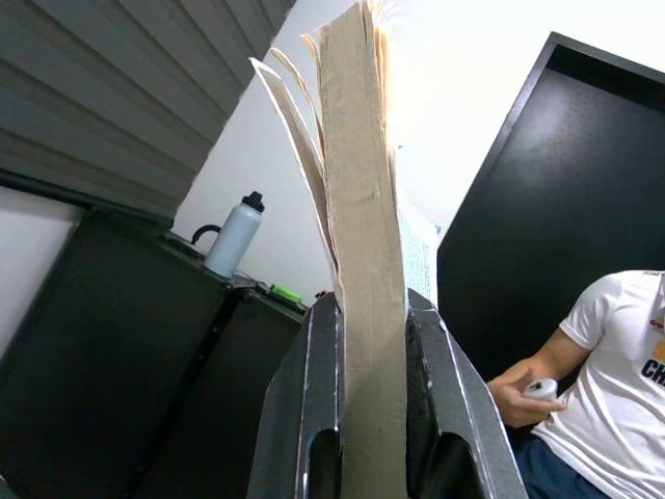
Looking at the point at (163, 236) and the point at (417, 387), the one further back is the point at (163, 236).
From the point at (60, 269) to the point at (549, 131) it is 137.3 centimeters.
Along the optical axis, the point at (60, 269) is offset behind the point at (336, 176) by 89.0 centimeters.
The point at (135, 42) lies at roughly 88.9 centimeters from the camera.
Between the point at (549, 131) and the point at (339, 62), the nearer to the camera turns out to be the point at (339, 62).
